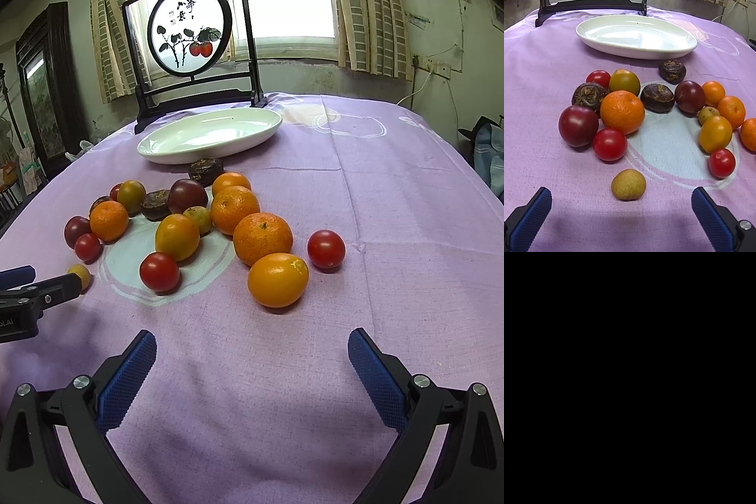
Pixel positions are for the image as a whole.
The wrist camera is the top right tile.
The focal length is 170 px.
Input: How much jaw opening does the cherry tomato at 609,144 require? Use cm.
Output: 3 cm
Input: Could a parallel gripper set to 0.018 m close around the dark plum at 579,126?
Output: no
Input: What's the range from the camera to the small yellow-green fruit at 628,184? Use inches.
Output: 5 in
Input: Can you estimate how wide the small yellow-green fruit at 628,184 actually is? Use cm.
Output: 3 cm
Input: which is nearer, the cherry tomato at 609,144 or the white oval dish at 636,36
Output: the cherry tomato
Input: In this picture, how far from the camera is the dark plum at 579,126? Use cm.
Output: 15 cm
